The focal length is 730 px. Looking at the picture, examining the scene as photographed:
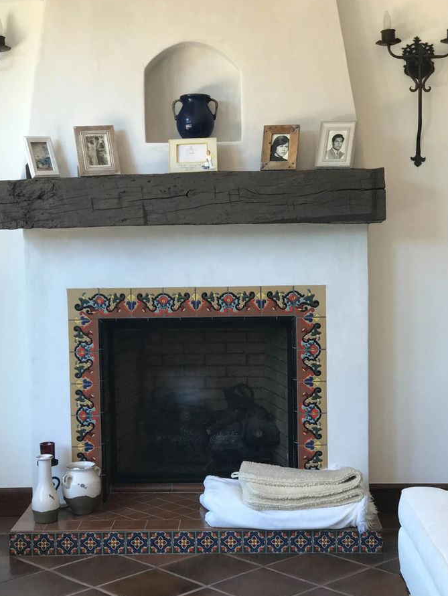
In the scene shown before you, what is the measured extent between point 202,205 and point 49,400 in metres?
1.08

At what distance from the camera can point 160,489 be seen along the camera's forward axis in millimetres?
3331

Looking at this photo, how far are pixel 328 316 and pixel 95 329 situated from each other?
39.5 inches

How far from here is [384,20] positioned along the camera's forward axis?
320 cm

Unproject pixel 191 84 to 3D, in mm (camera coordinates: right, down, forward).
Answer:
(-147, -955, 3283)

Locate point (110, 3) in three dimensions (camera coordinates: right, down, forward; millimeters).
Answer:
(-479, -1240, 3090)

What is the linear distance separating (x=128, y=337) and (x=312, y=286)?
0.88 metres

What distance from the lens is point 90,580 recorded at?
2.64 m

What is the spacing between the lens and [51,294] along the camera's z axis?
3156 mm

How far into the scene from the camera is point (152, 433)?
342cm

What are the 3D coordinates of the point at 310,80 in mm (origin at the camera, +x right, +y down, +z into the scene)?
(363, -914, 3087)

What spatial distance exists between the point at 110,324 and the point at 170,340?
31 cm

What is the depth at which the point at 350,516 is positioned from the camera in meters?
2.88

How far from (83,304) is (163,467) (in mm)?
864

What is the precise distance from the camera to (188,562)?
2.78m

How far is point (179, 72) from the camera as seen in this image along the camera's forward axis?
10.8 feet

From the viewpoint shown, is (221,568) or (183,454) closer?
(221,568)

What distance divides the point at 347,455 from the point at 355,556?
45 centimetres

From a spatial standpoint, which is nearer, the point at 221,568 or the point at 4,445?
the point at 221,568

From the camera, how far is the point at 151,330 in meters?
3.35
